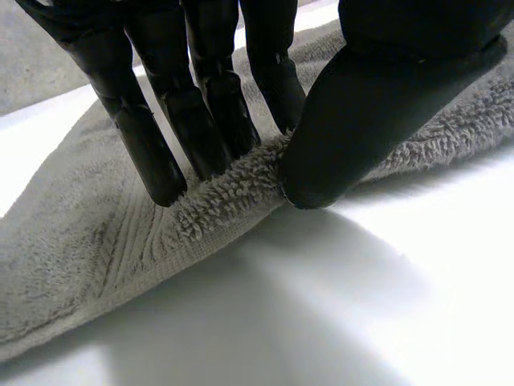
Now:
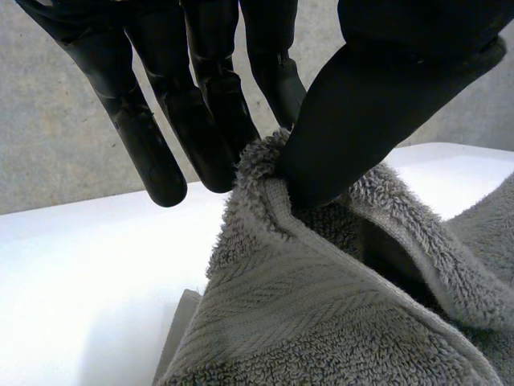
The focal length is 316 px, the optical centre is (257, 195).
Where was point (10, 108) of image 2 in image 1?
out of view
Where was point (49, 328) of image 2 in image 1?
out of view
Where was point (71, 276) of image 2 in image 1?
out of view
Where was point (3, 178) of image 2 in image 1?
out of view
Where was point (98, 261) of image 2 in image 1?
[1, 164]
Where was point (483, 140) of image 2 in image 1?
out of view
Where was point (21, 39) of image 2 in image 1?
out of view
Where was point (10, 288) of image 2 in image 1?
out of view
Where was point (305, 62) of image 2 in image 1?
out of view
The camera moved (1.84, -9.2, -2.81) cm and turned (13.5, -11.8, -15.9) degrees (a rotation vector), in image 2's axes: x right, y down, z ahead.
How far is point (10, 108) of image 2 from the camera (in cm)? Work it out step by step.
Same point in image 1: out of view, so can't triangulate
Depth by eye ≈ 53.8 cm
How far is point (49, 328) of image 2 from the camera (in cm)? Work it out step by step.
Same point in image 1: out of view, so can't triangulate
Depth by eye ≈ 27.5 cm
